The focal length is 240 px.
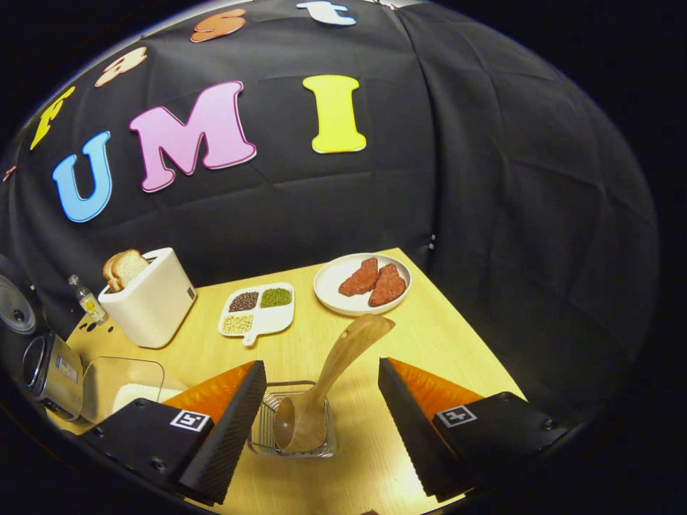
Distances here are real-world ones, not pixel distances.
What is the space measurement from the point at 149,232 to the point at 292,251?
0.455m

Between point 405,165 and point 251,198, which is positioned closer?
point 251,198

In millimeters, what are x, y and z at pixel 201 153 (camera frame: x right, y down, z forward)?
(-360, -316, 454)

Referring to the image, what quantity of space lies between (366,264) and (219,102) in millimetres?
621

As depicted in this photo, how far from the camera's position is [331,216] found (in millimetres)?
660

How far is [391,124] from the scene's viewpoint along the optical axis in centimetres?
58.4

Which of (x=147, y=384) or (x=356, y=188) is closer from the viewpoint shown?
(x=147, y=384)

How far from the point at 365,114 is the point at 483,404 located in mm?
729

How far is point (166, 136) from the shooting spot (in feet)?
1.272

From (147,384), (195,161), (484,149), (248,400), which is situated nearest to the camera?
(248,400)

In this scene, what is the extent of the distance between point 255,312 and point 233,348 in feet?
0.313

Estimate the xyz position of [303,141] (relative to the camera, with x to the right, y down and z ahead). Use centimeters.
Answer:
(-9.8, -35.2, 53.5)

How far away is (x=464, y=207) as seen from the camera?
66.1 cm

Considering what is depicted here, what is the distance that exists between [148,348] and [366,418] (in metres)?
0.463

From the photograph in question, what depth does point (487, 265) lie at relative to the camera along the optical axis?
63.7cm

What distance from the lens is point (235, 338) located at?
36.0cm

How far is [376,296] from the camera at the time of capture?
1.372ft

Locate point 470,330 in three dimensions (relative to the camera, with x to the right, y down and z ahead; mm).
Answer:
(213, 133, 319)

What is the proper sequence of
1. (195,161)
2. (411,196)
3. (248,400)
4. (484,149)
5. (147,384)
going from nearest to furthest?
(248,400)
(147,384)
(195,161)
(484,149)
(411,196)

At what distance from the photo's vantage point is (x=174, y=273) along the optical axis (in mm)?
416

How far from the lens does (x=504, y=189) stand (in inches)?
20.29

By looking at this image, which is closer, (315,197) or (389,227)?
(315,197)

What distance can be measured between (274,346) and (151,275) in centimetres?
29.8
